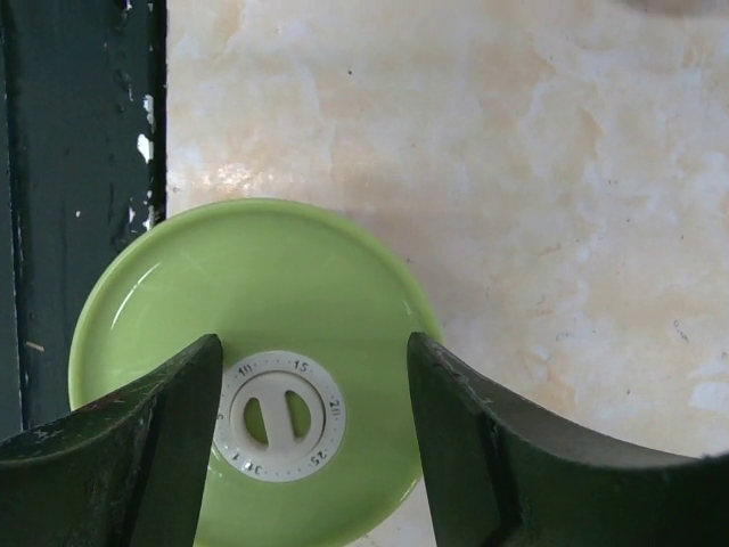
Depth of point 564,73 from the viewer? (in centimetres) About 21 centimetres from the camera.
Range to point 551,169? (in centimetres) Estimated at 21 centimetres.
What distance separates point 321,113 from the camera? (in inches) 8 inches or so.
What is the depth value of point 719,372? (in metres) Depth: 0.23 metres.
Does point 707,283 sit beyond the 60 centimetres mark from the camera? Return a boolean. false
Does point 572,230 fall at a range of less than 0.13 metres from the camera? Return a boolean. false
